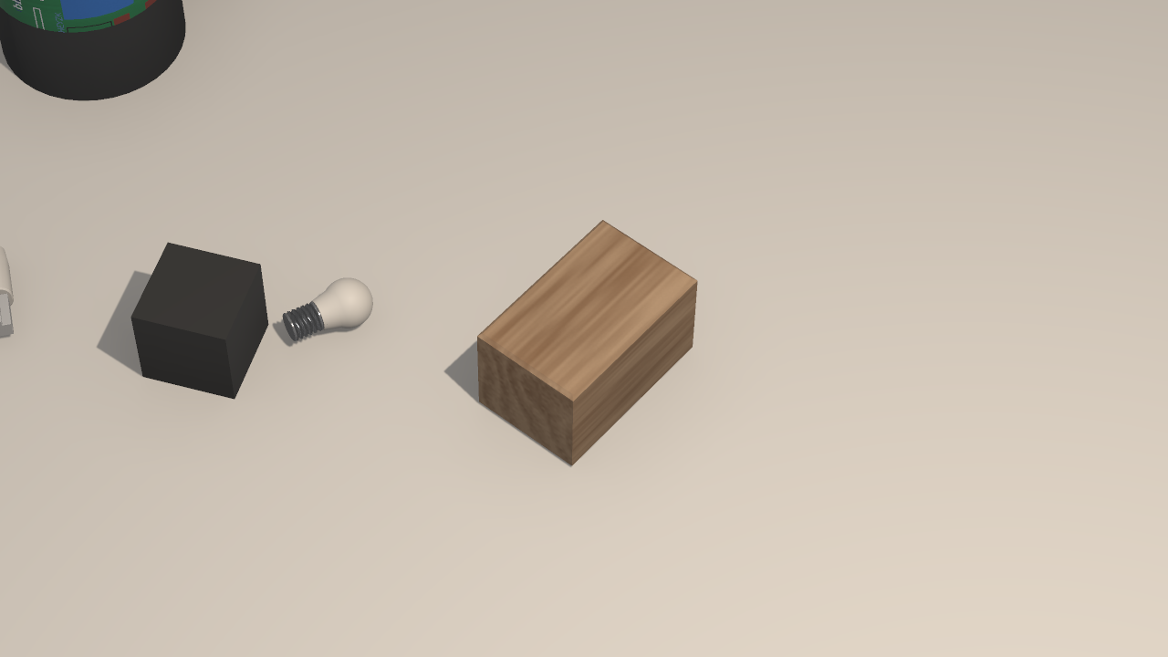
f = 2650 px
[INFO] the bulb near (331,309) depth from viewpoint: 99.4 centimetres
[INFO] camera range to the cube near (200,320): 96.3 centimetres
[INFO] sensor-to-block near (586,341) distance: 95.1 centimetres
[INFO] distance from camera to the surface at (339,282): 99.8 centimetres
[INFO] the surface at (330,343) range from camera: 100.3 centimetres
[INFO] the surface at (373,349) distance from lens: 100.2 centimetres
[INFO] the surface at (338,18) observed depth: 110.7 centimetres
